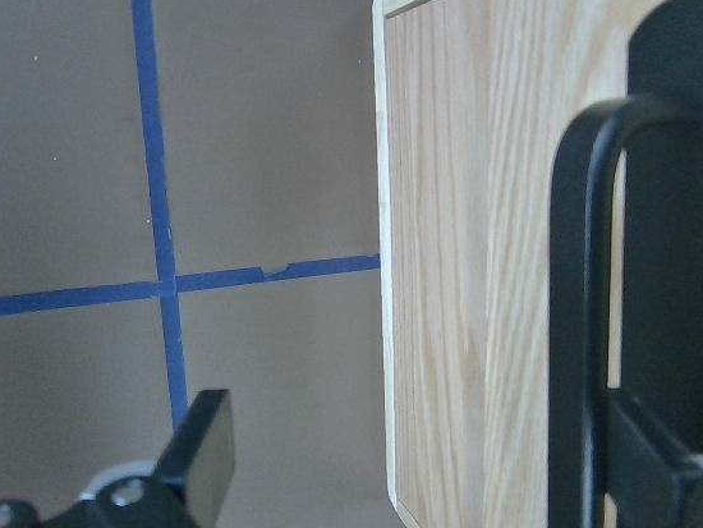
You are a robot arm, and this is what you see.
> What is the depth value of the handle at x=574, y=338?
The camera is 13.3 cm from the handle at x=574, y=338.
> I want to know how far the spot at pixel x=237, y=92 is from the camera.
33.3 cm from the camera.
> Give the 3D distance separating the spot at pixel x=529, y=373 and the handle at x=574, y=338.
Just about 10.4 cm.
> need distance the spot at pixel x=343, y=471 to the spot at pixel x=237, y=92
Close to 25.4 cm.
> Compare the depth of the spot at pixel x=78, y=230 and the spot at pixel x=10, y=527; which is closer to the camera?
the spot at pixel x=10, y=527
